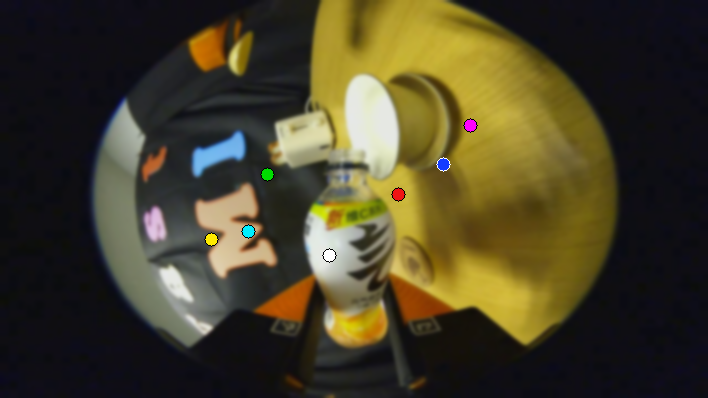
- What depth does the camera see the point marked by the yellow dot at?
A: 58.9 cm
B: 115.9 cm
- A
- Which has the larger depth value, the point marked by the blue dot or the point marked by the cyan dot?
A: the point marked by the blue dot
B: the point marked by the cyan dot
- B
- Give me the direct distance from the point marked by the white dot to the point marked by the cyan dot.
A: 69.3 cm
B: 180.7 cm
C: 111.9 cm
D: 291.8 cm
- A
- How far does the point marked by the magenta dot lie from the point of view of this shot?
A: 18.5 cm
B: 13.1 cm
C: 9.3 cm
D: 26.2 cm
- C
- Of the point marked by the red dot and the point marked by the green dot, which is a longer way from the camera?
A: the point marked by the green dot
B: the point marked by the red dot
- A
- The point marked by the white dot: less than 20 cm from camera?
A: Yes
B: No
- A
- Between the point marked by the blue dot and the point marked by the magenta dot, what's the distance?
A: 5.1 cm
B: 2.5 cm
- A
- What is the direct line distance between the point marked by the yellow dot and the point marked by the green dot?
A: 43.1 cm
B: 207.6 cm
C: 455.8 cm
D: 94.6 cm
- A
